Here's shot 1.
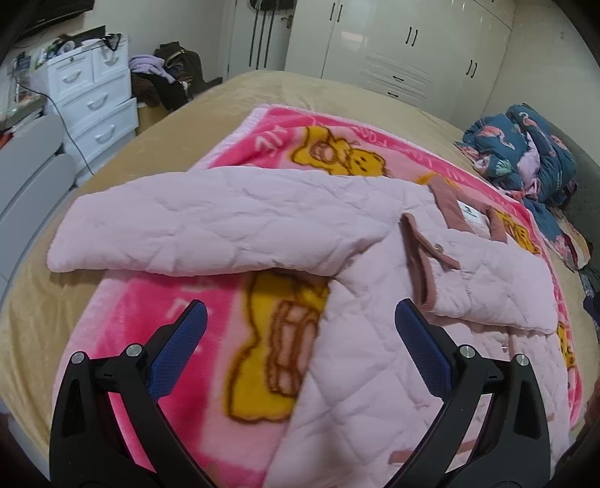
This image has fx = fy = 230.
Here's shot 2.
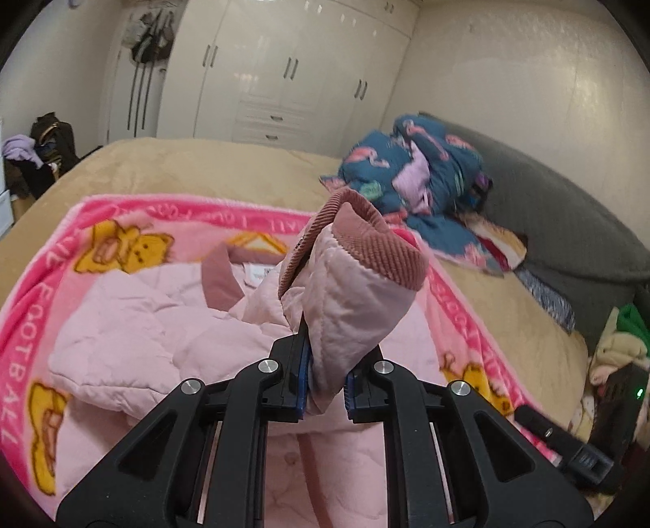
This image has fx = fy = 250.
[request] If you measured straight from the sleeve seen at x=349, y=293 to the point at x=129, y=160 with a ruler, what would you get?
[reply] 118.1 cm
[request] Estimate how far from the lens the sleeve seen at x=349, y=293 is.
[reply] 7.7 cm
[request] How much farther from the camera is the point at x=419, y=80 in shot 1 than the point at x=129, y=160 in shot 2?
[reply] 104.4 cm
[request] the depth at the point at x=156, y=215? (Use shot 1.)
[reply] 22.9 cm
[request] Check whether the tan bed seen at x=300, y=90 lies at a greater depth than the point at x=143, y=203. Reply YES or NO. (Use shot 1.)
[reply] YES
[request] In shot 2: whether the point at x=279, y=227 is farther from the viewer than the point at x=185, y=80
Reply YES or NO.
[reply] NO
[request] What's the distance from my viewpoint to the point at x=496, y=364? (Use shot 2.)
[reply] 41.6 cm
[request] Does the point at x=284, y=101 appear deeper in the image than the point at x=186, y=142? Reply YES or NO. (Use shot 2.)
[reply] YES
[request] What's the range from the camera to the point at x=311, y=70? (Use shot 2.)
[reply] 197.3 cm
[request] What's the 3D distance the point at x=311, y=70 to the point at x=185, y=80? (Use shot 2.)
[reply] 123.3 cm
